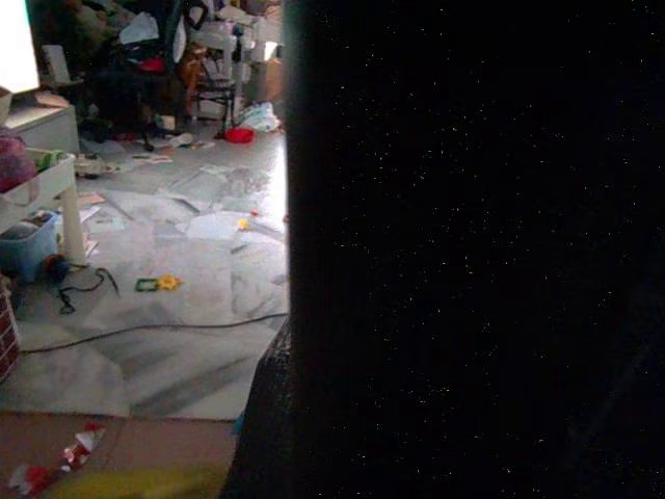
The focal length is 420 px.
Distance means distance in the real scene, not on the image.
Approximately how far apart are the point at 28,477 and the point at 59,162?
0.832 metres

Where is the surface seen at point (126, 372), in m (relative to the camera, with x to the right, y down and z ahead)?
(-0.533, 0.331, 1.096)

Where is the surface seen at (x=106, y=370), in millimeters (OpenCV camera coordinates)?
(-583, 324, 1093)

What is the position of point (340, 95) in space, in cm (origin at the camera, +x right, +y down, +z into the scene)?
(0.1, -1.8, 5.0)

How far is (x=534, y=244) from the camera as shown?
53mm

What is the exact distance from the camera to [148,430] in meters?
0.964

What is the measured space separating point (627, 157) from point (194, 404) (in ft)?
3.715

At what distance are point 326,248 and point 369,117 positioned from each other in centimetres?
1.7

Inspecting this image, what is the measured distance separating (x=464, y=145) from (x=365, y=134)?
0.012 m

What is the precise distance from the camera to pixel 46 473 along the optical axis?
0.856m

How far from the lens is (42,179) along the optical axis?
1.154 metres

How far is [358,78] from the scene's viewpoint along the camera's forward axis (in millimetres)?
50

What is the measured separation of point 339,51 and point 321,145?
0.011 metres

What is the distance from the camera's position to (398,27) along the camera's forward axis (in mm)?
49

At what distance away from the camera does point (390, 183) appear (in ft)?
0.171

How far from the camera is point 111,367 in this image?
1102 millimetres

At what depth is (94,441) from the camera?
36.23 inches

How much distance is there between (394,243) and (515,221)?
15mm
